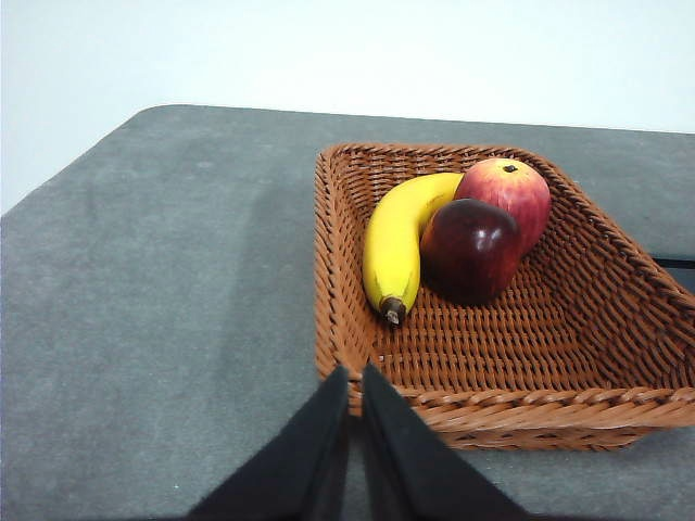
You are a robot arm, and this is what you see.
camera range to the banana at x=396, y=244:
31 cm
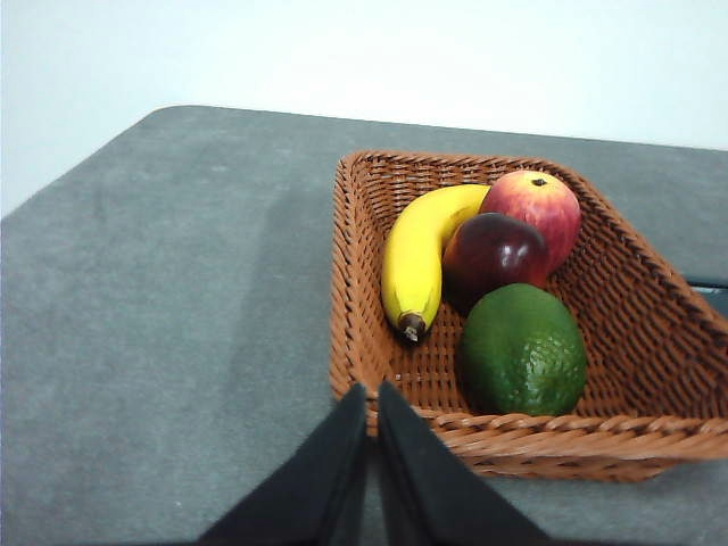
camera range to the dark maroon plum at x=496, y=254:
30 cm
